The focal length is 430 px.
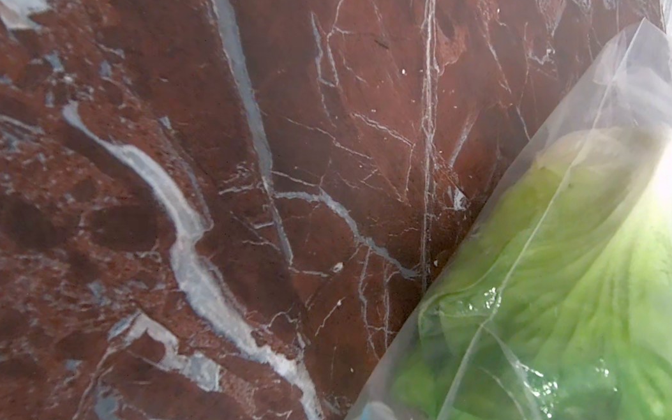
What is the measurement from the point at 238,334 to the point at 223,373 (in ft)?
0.039

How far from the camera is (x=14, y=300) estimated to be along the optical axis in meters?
0.109

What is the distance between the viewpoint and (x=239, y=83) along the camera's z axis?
14.1 centimetres

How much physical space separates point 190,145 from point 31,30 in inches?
1.71

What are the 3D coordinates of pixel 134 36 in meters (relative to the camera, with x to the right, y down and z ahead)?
(-0.054, -0.044, 0.123)

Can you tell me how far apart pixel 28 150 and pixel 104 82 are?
0.95 inches

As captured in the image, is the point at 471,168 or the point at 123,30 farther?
the point at 471,168

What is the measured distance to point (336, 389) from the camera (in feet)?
0.548

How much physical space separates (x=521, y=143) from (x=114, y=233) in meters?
0.213

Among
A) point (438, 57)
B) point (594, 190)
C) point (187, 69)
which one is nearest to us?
point (187, 69)

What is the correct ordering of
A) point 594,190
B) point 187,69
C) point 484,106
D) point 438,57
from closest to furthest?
1. point 187,69
2. point 594,190
3. point 438,57
4. point 484,106

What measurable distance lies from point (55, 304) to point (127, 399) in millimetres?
32

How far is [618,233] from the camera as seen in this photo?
0.154 m

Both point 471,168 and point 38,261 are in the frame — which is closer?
point 38,261

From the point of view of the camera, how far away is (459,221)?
21.1cm

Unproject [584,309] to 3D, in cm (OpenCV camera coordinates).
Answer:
(8.6, 3.2, 14.0)

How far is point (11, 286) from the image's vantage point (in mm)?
109

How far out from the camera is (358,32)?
0.556ft

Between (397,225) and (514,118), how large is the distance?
108 millimetres

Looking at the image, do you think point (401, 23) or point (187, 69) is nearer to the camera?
point (187, 69)

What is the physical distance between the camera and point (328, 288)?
16.4 cm

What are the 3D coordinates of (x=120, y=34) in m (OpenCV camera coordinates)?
(-0.057, -0.044, 0.121)

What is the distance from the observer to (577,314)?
0.140 m
